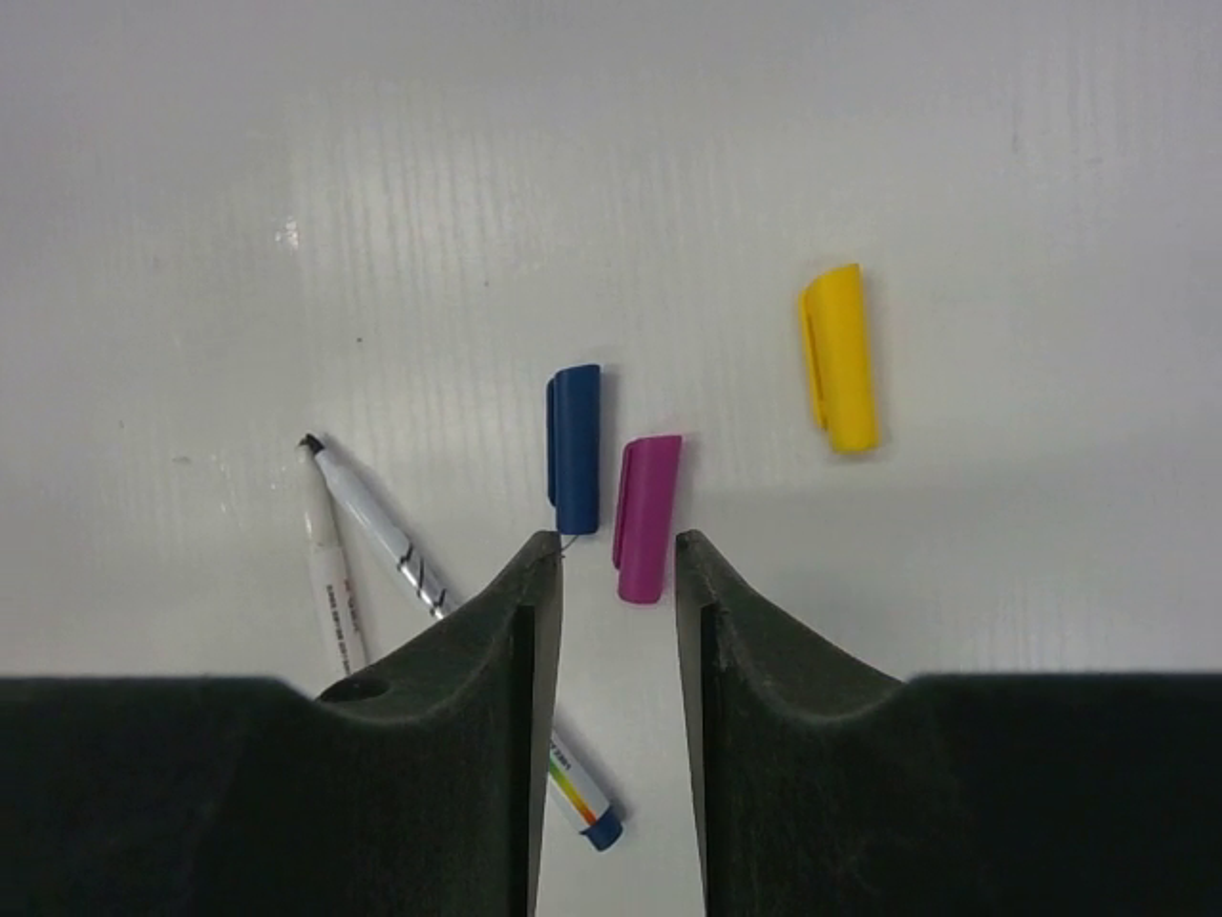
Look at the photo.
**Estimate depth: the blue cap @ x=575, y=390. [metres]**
Maybe 0.181 m.

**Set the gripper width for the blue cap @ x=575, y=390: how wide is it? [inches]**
Around 0.5 in, I'd say.

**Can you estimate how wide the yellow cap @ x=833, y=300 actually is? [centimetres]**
Around 1.3 cm across.

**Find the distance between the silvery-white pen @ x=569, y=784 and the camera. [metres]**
Looks like 0.193 m.

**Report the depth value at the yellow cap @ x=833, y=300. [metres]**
0.166 m.

